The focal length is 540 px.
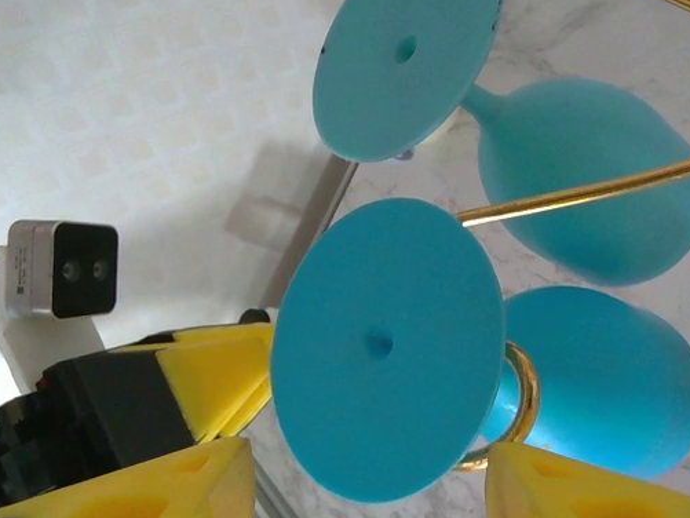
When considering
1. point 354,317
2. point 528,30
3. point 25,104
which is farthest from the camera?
point 528,30

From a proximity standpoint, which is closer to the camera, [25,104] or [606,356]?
[606,356]

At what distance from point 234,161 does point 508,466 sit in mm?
633

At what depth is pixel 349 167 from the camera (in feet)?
2.32

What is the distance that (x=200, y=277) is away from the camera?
0.70 m

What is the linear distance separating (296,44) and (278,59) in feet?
0.10

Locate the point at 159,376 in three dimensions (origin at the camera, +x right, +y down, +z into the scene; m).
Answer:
(-0.067, 0.042, 0.198)

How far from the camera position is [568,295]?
20.5 cm

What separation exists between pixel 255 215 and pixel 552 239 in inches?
21.18

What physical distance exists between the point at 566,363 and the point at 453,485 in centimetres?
34.1

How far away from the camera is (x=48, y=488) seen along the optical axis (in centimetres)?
20.0

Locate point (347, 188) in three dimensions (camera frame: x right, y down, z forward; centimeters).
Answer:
(0.4, -9.1, 69.9)

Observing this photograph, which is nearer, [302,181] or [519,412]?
[519,412]

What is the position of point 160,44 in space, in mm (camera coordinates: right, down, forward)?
(-193, -224, 572)

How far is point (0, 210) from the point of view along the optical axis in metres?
0.54

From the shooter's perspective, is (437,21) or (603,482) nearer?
(603,482)

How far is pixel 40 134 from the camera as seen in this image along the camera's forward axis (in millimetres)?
537

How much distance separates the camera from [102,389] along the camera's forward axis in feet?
0.67

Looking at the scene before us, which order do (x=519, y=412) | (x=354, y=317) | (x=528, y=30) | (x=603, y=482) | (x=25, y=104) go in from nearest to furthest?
(x=603, y=482) → (x=519, y=412) → (x=354, y=317) → (x=25, y=104) → (x=528, y=30)

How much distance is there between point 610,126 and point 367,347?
13.4 cm

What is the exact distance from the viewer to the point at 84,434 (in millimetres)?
210

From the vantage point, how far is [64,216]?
0.58 metres
